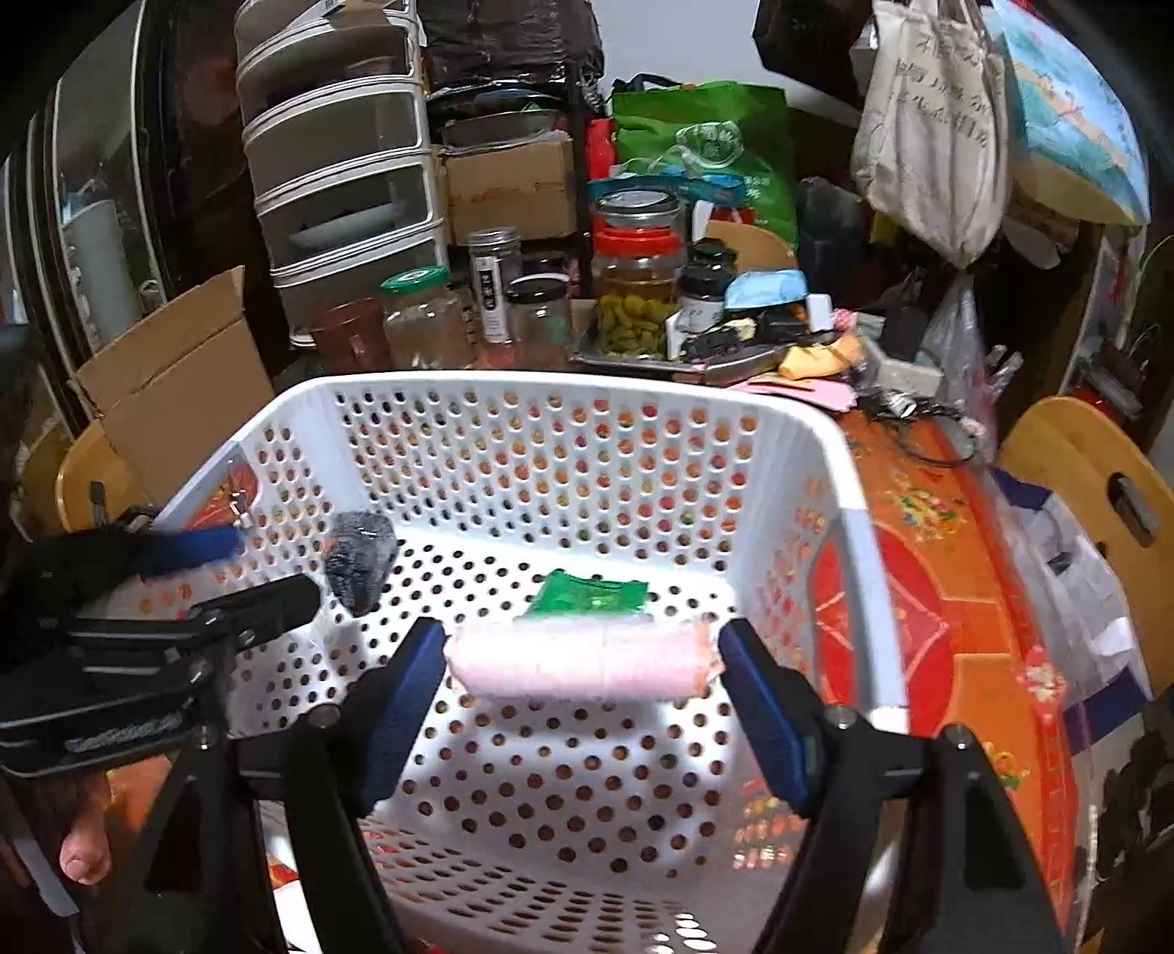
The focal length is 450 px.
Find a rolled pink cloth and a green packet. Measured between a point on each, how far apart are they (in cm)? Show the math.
Rolled pink cloth: pixel (579, 660), depth ≈ 11.0 cm
Green packet: pixel (591, 595), depth ≈ 24.5 cm
Gap across the image ≈ 1.2 cm
Depth gap = 24.5 - 11.0 = 13.5 cm
Total distance = √(gap across the image² + depth gap²) = √(1.2² + 13.5²) = 13.6 cm
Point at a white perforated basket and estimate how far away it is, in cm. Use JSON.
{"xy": [557, 386], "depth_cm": 21.0}
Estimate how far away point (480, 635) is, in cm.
11.5
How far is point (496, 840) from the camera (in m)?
0.156
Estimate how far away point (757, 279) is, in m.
0.435
